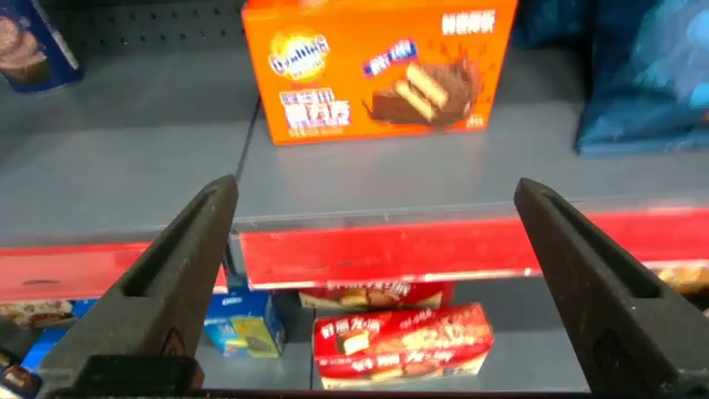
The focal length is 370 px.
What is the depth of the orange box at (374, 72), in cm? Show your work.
Actual size ≈ 18.6 cm
Endpoints: (256, 72), (500, 72)
Size in the image = 500 - 256 = 244 px
Distance = focal length · actual size / size in the image = 370 · 18.6 / 244 = 28.2 cm
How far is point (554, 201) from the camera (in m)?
0.107
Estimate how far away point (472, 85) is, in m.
0.292
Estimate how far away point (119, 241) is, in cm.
25.1
